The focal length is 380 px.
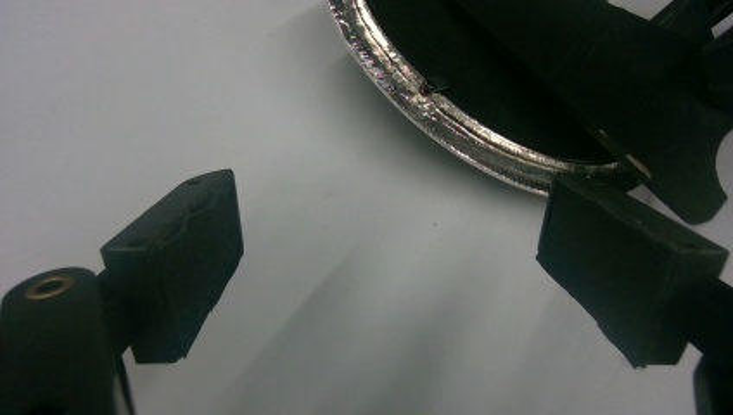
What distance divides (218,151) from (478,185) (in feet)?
0.365

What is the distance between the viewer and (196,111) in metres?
0.172

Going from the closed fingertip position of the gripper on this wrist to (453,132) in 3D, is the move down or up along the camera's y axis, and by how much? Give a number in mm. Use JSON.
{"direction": "up", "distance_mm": 24}

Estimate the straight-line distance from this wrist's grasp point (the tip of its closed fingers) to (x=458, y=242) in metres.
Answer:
0.050

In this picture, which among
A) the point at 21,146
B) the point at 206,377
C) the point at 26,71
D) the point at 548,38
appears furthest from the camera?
the point at 26,71

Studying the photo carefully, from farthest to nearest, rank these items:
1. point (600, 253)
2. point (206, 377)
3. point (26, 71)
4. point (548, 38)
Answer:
point (26, 71)
point (548, 38)
point (206, 377)
point (600, 253)

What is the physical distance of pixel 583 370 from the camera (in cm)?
12.0

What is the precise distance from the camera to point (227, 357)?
4.58 inches

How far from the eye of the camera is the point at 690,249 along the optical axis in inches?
2.41

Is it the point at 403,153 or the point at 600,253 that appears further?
the point at 403,153

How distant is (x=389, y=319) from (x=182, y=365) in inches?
2.61

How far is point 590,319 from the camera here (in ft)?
0.424

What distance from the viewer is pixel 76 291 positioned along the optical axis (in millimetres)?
61

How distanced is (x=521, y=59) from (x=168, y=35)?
0.181 metres

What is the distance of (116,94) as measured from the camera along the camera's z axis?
17.6 cm

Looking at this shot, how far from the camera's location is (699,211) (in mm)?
145

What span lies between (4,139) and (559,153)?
0.753 ft

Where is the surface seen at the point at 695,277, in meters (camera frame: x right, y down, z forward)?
(0.055, 0.012, 0.062)

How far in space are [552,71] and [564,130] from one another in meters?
0.025

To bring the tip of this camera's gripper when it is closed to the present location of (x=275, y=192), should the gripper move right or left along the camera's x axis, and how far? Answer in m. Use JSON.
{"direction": "left", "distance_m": 0.041}

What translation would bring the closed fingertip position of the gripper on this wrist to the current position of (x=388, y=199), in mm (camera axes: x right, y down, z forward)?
(4, 1, 44)

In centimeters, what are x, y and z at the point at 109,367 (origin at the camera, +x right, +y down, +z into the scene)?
(-3.5, 2.2, 5.0)

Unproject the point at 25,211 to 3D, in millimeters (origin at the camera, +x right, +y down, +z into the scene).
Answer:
(-128, 2, 140)

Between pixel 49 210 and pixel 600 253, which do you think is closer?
pixel 600 253

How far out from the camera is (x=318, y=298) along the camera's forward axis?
0.421ft

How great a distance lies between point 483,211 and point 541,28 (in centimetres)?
7.1

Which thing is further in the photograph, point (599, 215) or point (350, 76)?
point (350, 76)
